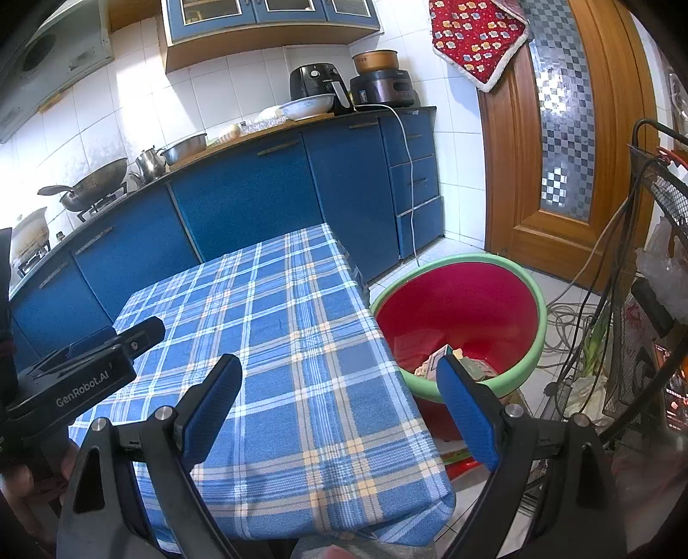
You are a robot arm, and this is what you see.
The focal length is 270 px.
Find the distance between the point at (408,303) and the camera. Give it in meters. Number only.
0.429

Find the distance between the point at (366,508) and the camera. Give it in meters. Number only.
0.139

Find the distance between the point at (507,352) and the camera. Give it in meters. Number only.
0.393

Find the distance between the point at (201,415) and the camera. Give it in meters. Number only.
0.072

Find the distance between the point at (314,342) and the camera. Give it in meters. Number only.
0.291

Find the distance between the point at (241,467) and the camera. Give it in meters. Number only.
0.181

